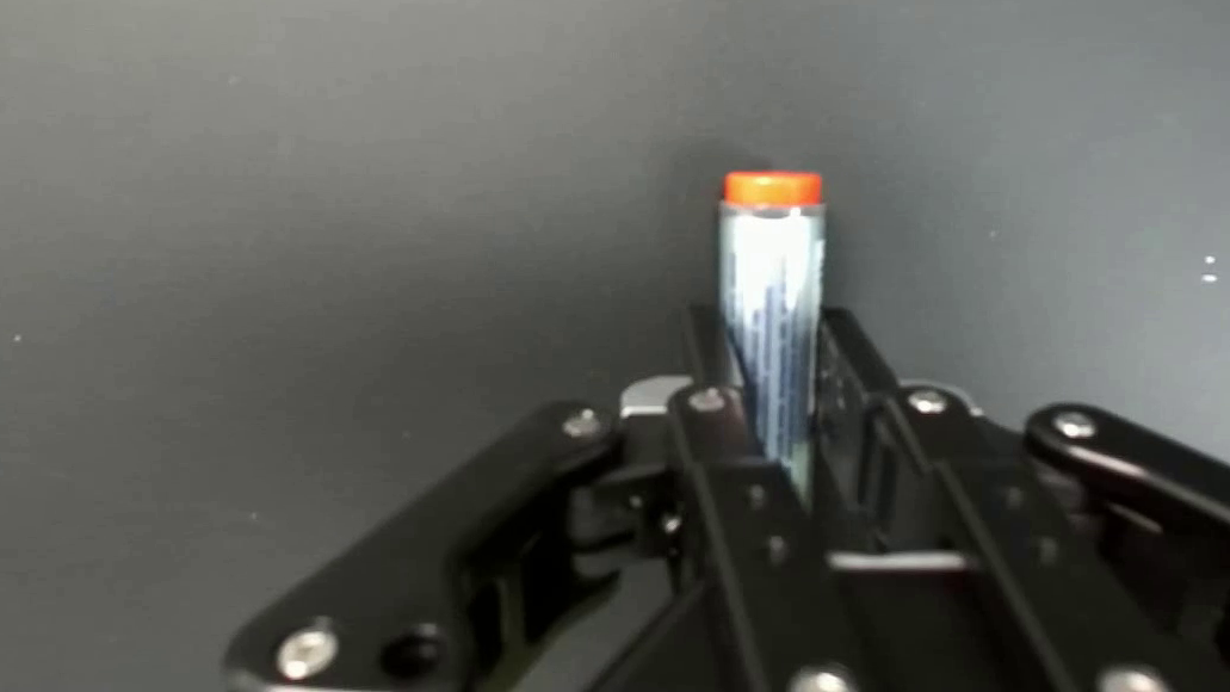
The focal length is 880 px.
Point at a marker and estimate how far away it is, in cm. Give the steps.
Pixel: (771, 207)
Endpoints: (728, 332), (816, 335)
Size in the image = √((816 − 728)² + (335 − 332)²) = 88 px
Actual size ≈ 1.6 cm
Distance = focal length × actual size ÷ size in the image = 880 × 1.6 ÷ 88 = 16.0 cm
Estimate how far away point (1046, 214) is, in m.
0.173
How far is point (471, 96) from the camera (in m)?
0.166
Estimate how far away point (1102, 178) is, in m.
0.173
